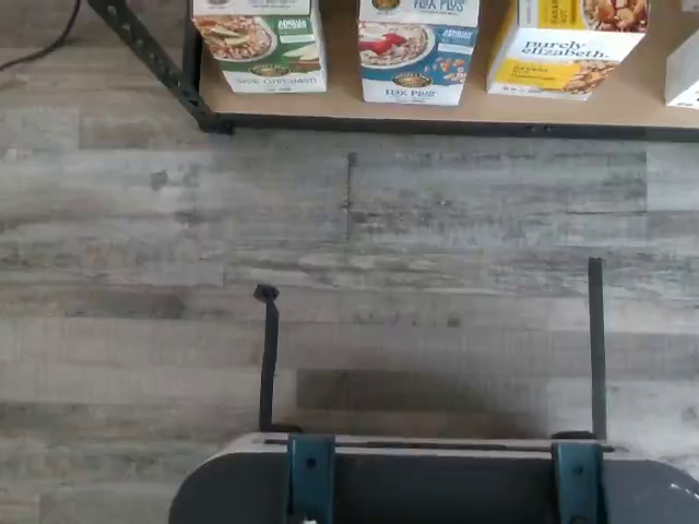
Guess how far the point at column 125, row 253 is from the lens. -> I'd estimate 96.5 cm.
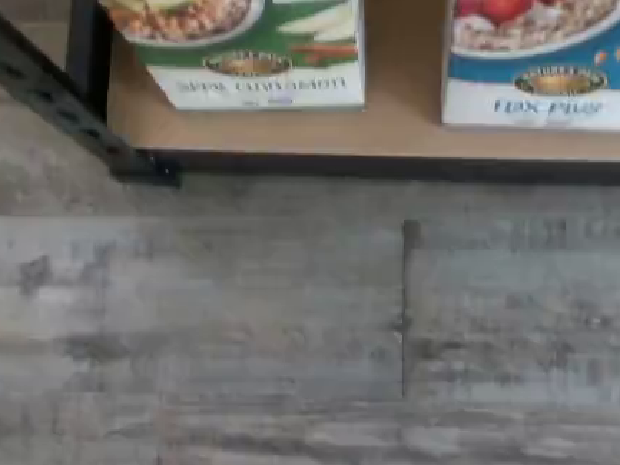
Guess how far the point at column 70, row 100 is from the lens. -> I'd estimate 48.3 cm.
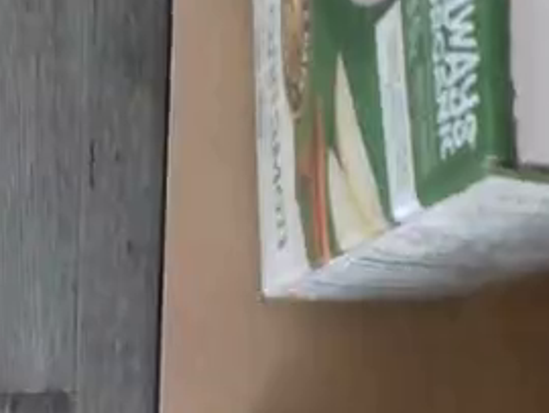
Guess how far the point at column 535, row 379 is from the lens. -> I'd estimate 37.9 cm.
